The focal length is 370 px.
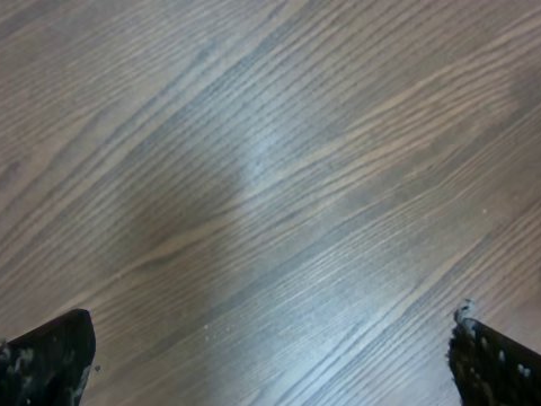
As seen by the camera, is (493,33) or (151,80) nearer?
(151,80)

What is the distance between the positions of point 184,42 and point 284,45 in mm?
84

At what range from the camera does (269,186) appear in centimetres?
32.4

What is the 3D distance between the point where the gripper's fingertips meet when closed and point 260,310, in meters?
0.247

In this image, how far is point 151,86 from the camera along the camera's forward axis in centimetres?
30.3

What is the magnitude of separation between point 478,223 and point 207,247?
10.30 inches

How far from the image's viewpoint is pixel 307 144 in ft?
1.064

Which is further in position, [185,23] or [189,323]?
[189,323]

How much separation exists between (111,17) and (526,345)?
0.503 m

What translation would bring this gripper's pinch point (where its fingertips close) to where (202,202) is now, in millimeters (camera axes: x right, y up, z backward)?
(-60, 34, -223)

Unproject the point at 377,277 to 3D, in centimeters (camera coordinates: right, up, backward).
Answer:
(10.1, -7.1, -34.5)

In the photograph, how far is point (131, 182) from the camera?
30.9 centimetres

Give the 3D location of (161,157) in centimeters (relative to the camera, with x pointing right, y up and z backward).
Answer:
(-9.1, 3.8, -31.0)

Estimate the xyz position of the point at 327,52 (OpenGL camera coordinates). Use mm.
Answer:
(50, 132, -319)

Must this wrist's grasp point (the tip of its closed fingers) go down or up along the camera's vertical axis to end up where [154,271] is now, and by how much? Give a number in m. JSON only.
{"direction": "down", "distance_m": 0.025}

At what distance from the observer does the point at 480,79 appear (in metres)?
0.339

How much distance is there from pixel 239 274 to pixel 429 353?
20.9 centimetres

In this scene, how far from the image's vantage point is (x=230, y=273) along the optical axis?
0.327 meters

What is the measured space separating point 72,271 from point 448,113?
36.2 cm

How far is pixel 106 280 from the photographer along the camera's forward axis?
0.314m

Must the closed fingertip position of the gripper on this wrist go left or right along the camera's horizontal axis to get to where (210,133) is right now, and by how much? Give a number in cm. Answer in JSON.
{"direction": "left", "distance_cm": 5.2}

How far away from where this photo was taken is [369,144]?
33.2 cm

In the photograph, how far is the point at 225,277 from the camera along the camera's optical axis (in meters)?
0.327

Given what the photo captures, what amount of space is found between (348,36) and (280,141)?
11.1 centimetres

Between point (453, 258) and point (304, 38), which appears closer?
point (304, 38)
